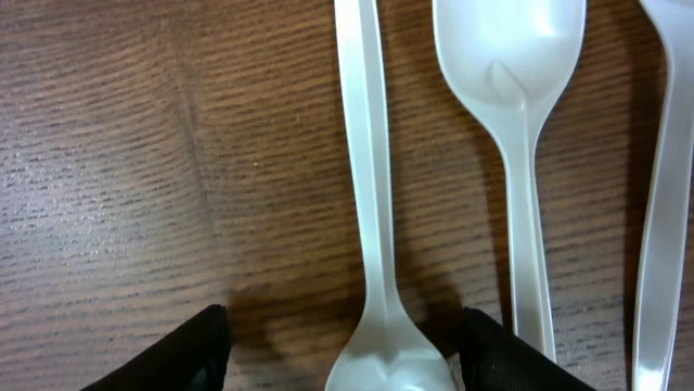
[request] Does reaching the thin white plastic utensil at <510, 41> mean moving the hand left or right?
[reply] right
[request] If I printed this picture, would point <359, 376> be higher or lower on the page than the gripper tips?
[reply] lower
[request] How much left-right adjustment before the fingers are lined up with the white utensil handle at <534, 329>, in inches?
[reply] right 2.1 in
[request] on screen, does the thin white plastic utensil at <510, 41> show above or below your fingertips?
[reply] above
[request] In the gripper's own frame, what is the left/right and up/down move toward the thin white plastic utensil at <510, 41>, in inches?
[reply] right 1.6 in, up 2.7 in
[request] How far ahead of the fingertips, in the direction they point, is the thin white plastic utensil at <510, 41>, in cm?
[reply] 2.1 cm
